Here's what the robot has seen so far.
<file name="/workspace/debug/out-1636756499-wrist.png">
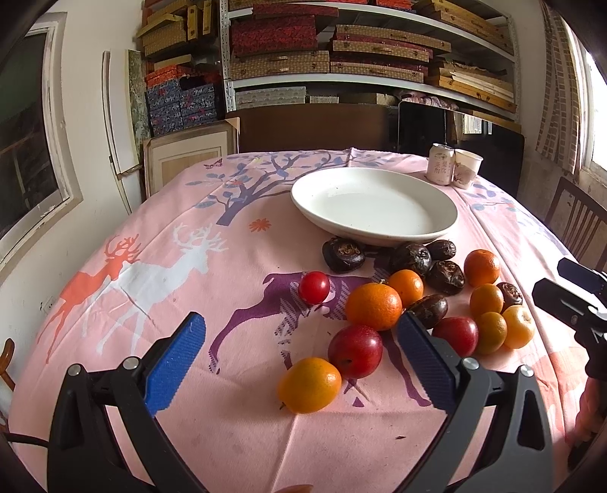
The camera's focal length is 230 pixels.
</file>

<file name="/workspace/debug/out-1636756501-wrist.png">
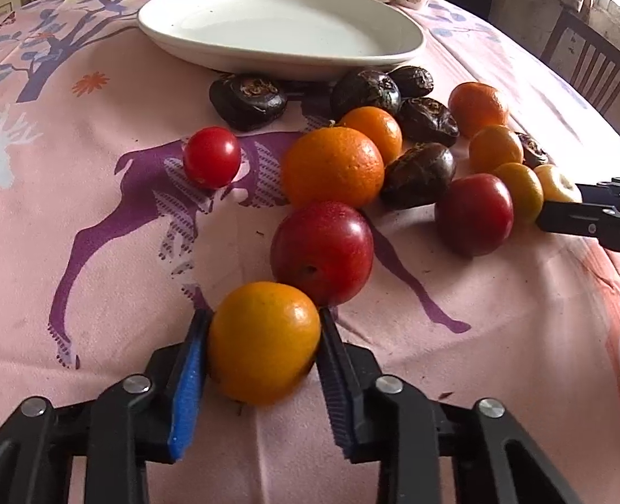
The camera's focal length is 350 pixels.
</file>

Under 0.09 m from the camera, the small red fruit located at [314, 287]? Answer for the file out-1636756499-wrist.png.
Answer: no
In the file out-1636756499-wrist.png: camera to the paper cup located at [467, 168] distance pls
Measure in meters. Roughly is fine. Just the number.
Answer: 0.41
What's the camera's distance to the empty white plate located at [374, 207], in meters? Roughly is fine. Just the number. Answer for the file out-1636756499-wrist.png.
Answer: 0.35
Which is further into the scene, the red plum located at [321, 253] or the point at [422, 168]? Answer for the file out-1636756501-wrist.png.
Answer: point at [422, 168]
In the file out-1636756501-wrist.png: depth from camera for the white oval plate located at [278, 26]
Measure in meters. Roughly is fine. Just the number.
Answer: 0.29
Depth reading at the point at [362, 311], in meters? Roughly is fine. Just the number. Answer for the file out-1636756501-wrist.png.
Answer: 0.14
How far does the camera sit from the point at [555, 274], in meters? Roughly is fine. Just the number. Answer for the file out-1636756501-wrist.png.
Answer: 0.17
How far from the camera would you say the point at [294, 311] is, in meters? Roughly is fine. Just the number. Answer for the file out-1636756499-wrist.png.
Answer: 0.21
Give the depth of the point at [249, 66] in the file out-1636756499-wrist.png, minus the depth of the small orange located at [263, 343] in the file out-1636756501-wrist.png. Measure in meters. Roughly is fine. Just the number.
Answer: 0.84
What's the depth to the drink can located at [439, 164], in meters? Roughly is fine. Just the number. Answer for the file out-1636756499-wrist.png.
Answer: 0.44
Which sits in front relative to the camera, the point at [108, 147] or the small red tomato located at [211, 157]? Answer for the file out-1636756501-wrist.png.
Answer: small red tomato located at [211, 157]
